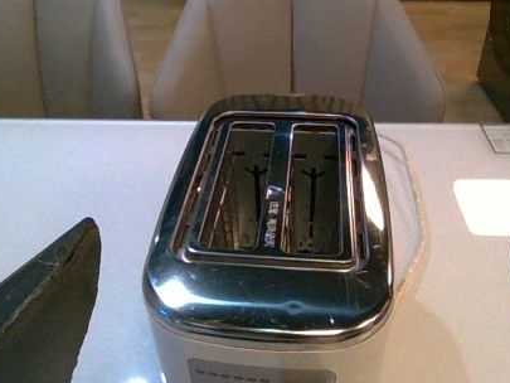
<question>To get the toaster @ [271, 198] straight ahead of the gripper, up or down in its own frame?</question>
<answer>Shift down.</answer>
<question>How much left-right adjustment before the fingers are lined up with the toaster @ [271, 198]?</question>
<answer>Around 0.004 m to the left.</answer>
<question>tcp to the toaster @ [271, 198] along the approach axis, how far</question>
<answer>0.197 m more.</answer>
